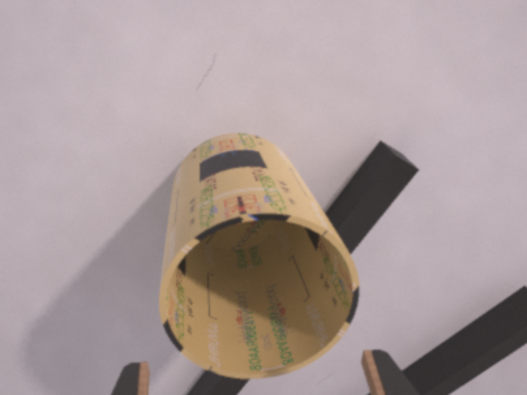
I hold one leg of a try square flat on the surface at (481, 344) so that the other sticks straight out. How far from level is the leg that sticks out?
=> Approximately 1°
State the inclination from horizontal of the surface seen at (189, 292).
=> Approximately 88°
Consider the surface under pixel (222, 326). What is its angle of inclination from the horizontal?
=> Approximately 88°
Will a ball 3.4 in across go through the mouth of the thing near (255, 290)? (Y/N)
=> N
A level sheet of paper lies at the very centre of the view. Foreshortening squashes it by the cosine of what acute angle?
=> Approximately 27°
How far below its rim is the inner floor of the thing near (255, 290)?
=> Approximately 2.8 in
